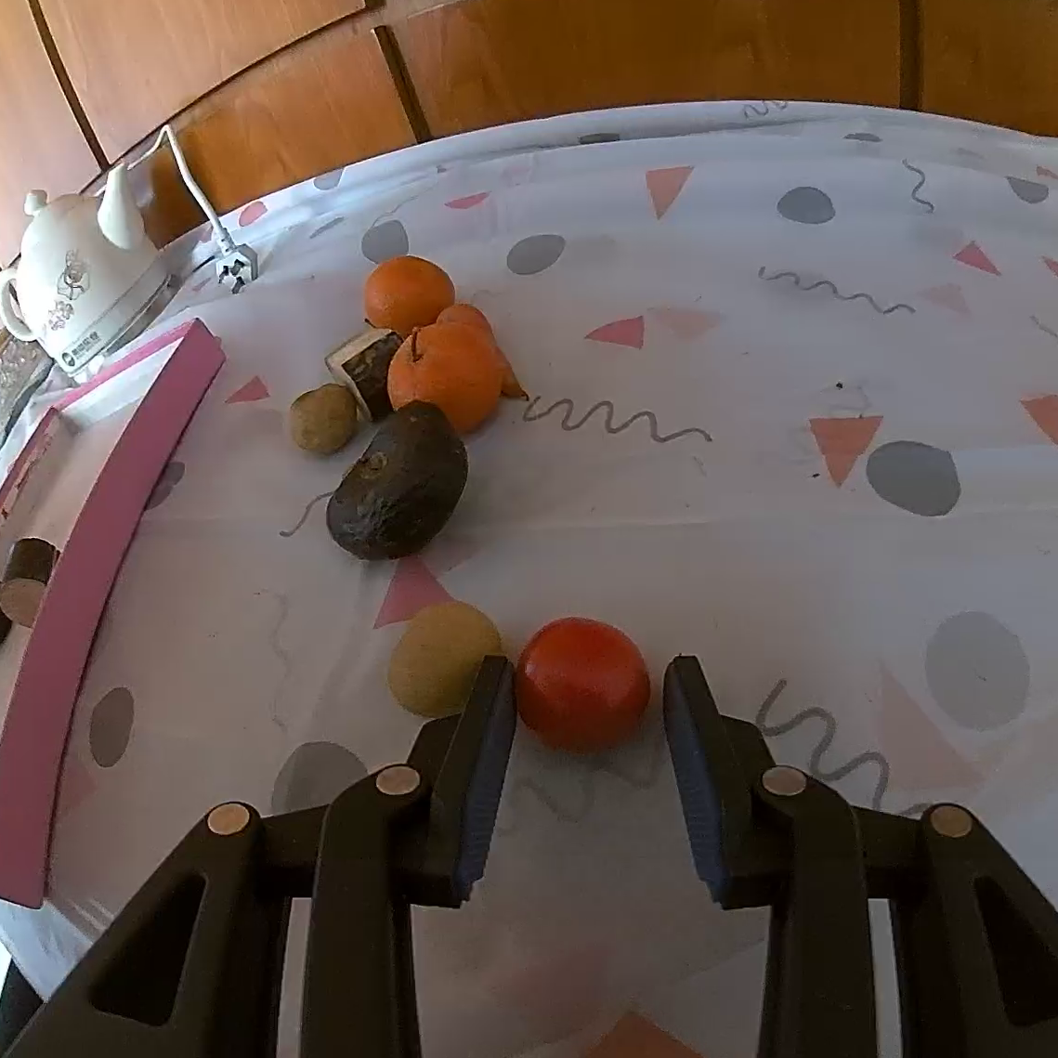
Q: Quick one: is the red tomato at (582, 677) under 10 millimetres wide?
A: no
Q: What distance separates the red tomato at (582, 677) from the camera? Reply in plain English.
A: Looking through the camera, the red tomato at (582, 677) is about 106 millimetres away.
